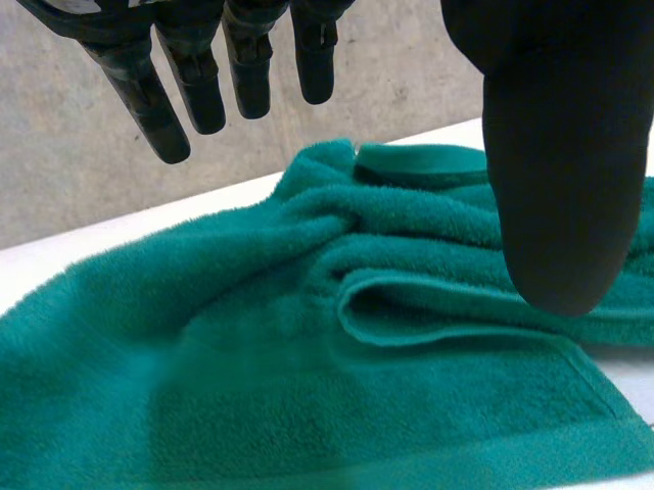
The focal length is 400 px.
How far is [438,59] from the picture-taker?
680 mm

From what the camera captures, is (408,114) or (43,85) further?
(408,114)

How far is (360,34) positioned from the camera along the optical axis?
24.34 inches

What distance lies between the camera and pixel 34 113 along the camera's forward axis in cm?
50.5

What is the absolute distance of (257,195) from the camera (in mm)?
561

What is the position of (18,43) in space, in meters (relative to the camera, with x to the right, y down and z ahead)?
(-0.370, -0.246, 0.477)

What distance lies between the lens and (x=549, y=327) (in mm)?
198

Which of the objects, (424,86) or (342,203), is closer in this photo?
(342,203)

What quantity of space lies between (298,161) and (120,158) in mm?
375

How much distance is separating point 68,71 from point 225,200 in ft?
0.816

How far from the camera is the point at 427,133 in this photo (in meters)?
0.705

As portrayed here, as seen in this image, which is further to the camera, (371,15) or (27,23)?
(371,15)

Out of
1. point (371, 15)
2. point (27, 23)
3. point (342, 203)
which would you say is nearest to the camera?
point (342, 203)

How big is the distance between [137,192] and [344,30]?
0.395 meters

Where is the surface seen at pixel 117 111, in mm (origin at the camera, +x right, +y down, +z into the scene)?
(-285, -185, 537)

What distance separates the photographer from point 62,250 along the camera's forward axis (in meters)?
0.500

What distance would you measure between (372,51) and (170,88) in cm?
31.4

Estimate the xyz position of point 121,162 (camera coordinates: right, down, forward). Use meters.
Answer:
(-0.290, -0.120, 0.559)

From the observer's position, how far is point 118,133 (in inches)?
21.48

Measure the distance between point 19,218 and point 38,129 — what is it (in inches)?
4.92

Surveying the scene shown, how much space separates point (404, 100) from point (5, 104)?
22.32 inches

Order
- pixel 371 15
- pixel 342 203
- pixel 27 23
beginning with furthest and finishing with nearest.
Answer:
1. pixel 371 15
2. pixel 27 23
3. pixel 342 203

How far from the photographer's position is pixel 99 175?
55.5cm
